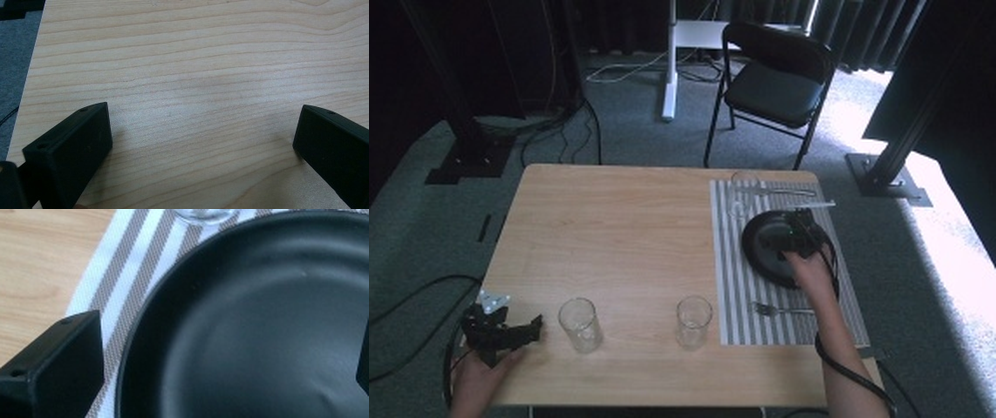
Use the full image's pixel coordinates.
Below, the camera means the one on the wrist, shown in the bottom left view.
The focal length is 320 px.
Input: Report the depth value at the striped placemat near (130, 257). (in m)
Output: ~0.230 metres.
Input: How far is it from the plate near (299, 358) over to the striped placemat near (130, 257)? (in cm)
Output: ~13.3 centimetres.
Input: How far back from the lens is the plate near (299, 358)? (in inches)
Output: ~7.0 inches.
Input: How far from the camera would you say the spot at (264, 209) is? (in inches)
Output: ~9.1 inches.
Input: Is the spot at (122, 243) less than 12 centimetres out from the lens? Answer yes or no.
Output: No.
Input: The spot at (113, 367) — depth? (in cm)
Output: ~19.7 centimetres.
